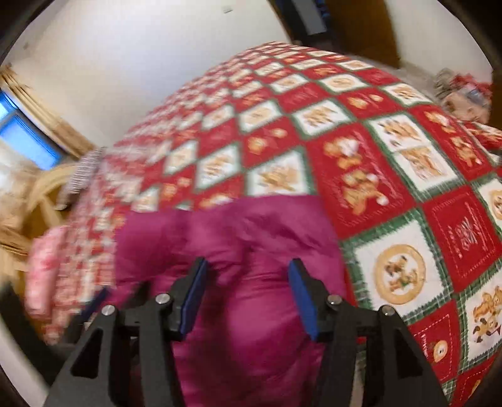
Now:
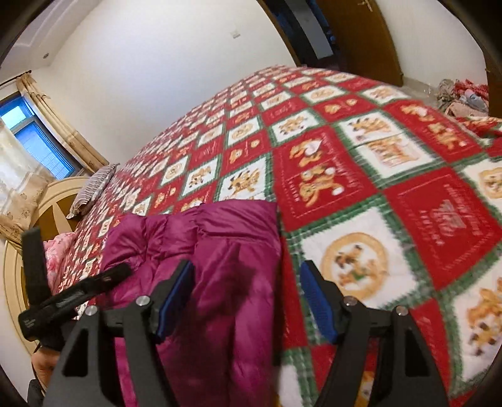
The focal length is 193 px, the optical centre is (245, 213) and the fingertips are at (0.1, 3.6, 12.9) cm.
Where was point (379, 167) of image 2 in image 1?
[415, 179]
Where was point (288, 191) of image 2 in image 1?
[333, 195]
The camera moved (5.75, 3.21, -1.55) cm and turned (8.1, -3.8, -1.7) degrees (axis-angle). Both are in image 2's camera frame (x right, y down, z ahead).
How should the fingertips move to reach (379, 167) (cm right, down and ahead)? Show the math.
Same point in image 1: (415, 179)
Lens distortion: too large to triangulate
Depth by eye ≈ 14.3 cm
Right of the camera ≈ 12.3 cm
Down from the camera ≈ -4.3 cm
From the fingertips = (right, down, depth) − fingertips = (12.3, -4.3, 14.3) − (0.1, 3.6, 12.9) = (12.2, -7.9, 1.4) cm
Between the fingers? no
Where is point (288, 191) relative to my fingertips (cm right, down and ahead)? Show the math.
Same point in image 1: (333, 195)
Lens distortion: too large to triangulate
Depth by eye ≈ 18.8 cm
Right of the camera ≈ 4.3 cm
Down from the camera ≈ -2.3 cm
From the fingertips = (right, down, depth) − fingertips = (4.3, -2.3, 18.8) − (0.1, 3.6, 12.9) = (4.2, -5.9, 5.9) cm
Between the fingers? no
